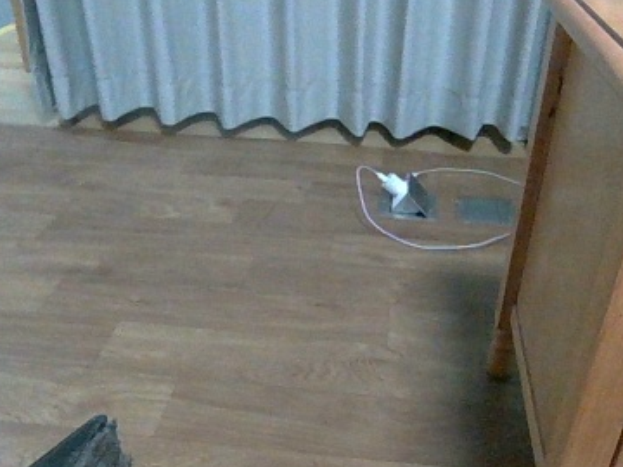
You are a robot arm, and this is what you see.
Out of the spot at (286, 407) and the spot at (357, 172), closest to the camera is the spot at (286, 407).
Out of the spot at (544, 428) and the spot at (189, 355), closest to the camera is the spot at (544, 428).
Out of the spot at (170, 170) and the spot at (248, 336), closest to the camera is the spot at (248, 336).
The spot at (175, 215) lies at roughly 138.6 cm from the camera.
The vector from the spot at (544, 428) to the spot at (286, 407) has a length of 37.9 cm.
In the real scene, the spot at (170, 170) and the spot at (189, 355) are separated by 67.4 cm, point to point.
